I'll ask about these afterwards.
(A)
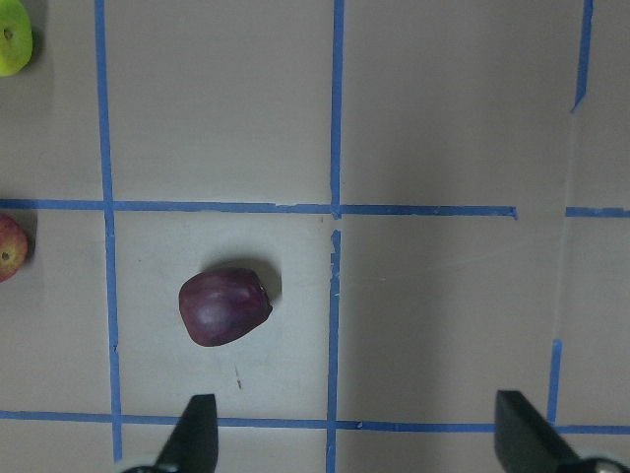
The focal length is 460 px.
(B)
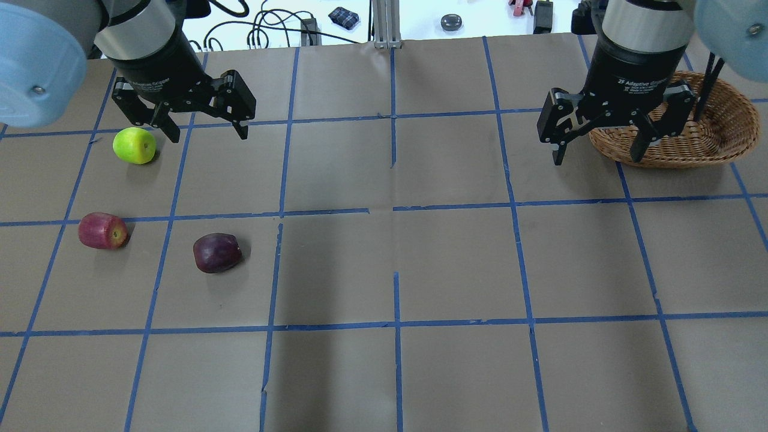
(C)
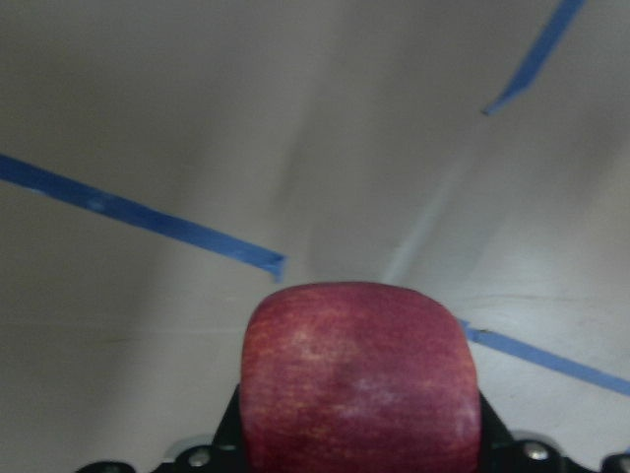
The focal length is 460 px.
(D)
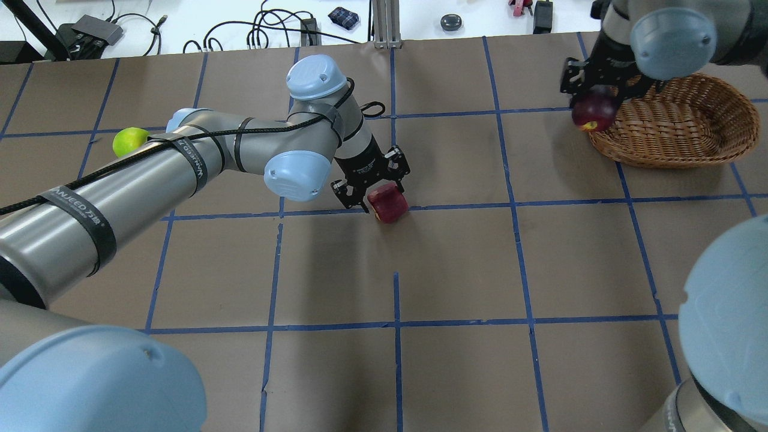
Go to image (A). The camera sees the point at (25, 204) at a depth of 48.1 centimeters.
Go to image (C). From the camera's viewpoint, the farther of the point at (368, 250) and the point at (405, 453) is the point at (368, 250).
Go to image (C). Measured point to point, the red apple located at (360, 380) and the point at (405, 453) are 2.2 centimeters apart.
